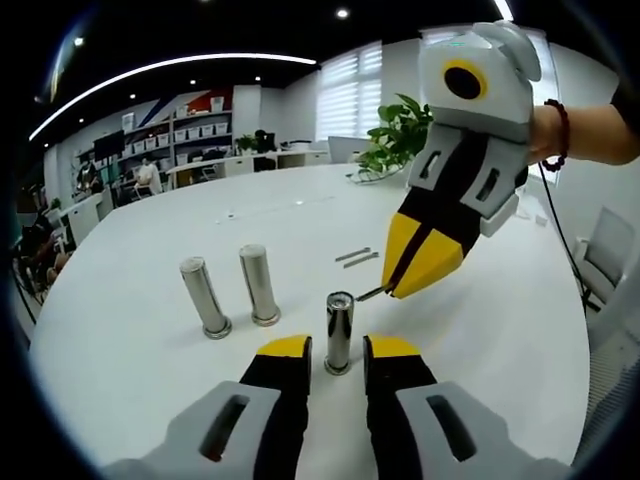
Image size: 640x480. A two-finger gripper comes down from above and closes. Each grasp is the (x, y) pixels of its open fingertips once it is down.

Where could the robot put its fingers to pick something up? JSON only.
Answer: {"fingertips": [[307, 334], [366, 338]]}

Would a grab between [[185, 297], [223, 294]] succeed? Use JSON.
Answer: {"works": true}

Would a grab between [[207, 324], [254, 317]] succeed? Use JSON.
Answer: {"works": false, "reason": "misses"}

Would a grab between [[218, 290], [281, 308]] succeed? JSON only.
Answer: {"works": false, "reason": "slips"}

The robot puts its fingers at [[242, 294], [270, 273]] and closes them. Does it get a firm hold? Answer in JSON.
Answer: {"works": true}

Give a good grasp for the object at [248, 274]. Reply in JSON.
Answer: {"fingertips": [[240, 285], [278, 282]]}

